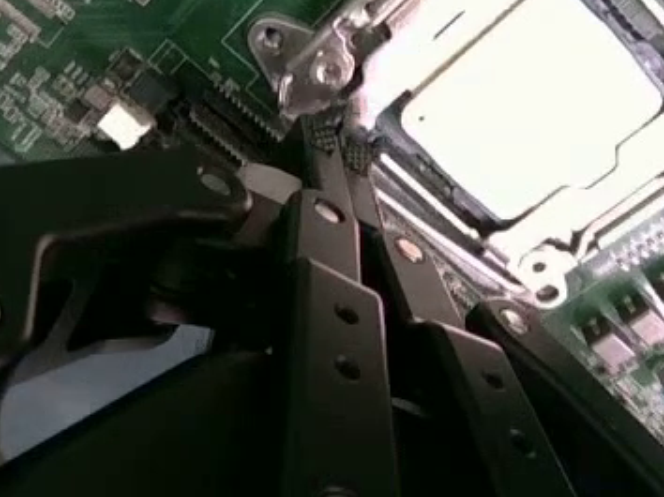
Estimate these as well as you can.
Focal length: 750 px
further back: the spot at (362, 218) or the spot at (81, 135) ... spot at (81, 135)
farther one between the spot at (347, 293) and the spot at (115, 25) ... spot at (115, 25)
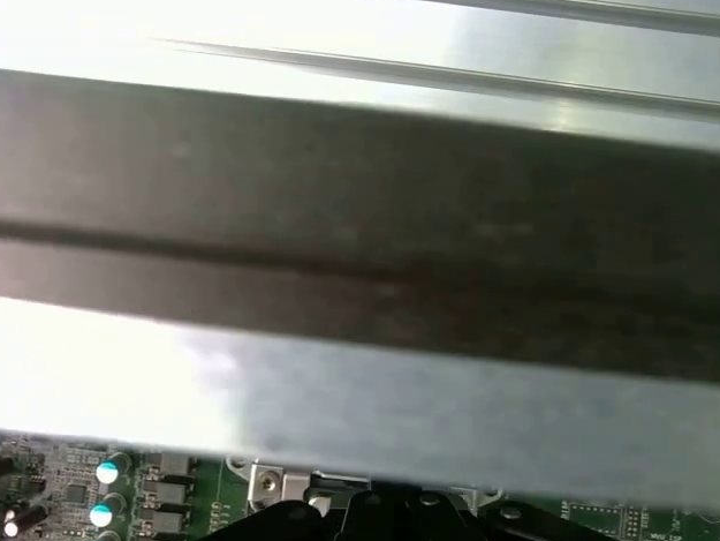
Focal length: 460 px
further back: the spot at (85, 521) or the spot at (540, 17) ... spot at (540, 17)
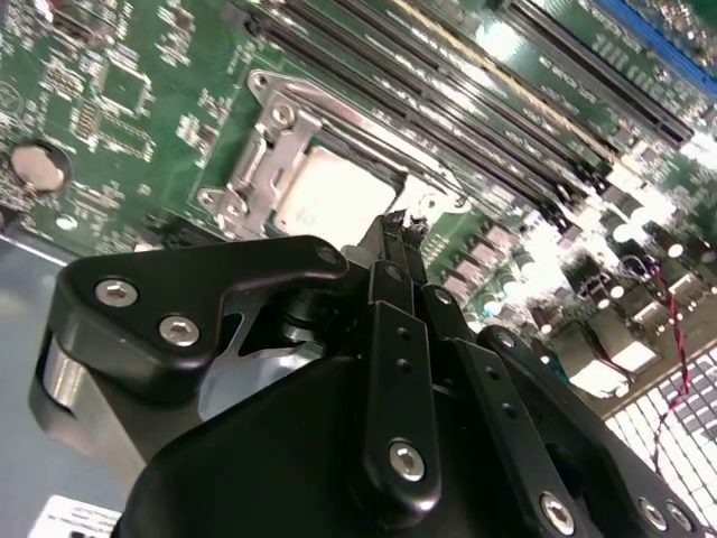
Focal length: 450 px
further back: the spot at (194, 438) or the spot at (336, 61) ... spot at (336, 61)
